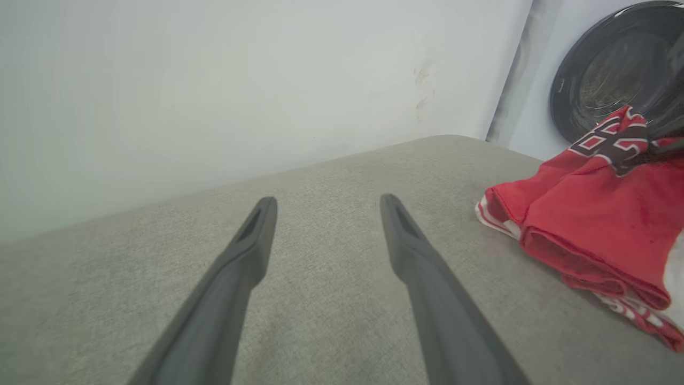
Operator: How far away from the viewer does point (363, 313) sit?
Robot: Seen from the camera, point (363, 313) lies at a depth of 186 mm.
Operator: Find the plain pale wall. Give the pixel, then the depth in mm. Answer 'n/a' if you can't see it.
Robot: (214, 80), 435 mm
